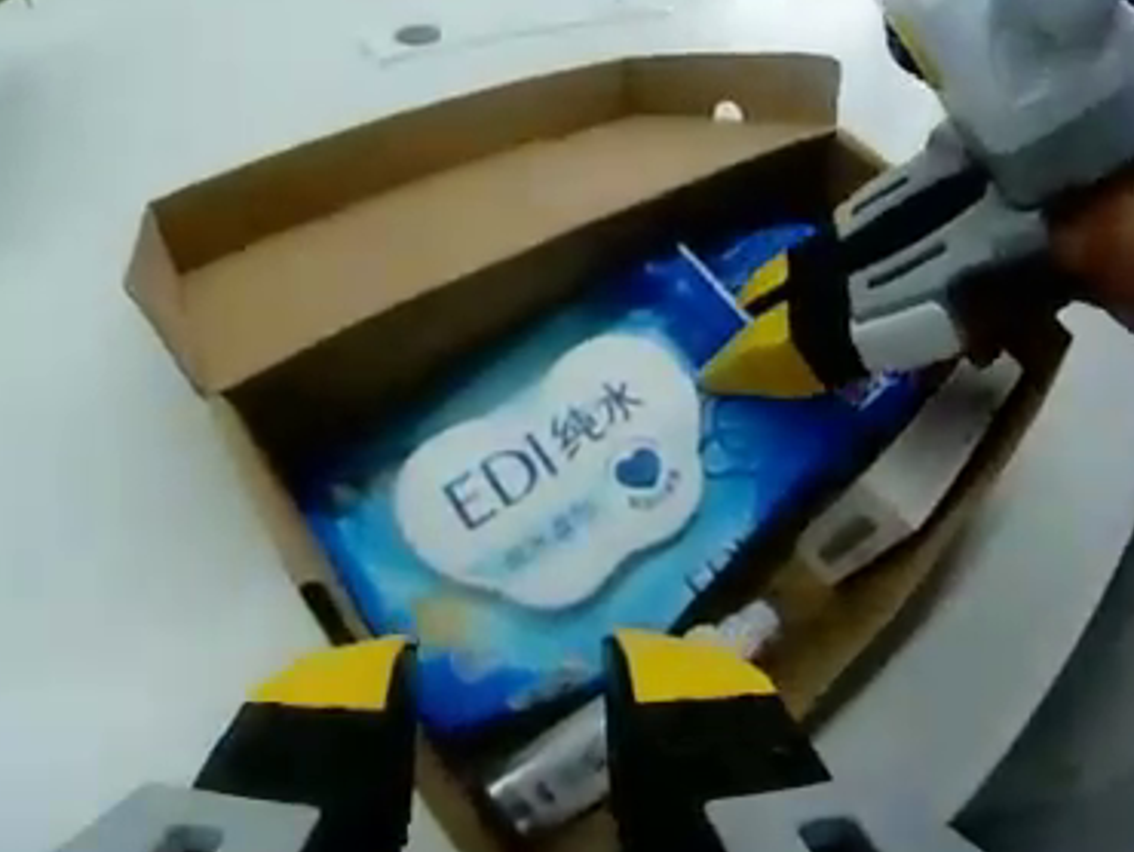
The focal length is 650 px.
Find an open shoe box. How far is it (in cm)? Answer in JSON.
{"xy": [430, 252], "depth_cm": 22.4}
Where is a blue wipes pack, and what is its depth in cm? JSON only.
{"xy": [568, 513], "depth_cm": 19.9}
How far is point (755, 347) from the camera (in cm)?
19.9
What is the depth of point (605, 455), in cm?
20.8
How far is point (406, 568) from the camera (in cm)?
19.5
